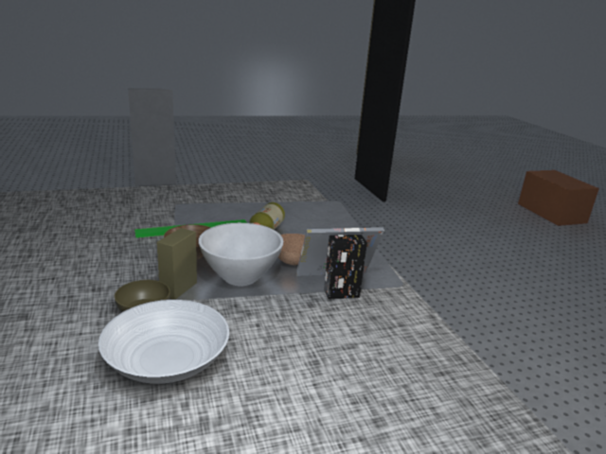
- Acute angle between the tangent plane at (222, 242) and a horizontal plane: 62 degrees
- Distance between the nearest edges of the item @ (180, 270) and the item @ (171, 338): 66 mm
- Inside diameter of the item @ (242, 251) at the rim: 143 mm
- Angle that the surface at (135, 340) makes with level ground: 34 degrees
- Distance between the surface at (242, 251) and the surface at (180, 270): 156 mm
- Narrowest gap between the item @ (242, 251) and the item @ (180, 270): 6 mm
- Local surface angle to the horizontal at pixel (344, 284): 90 degrees
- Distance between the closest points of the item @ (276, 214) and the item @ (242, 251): 81 mm
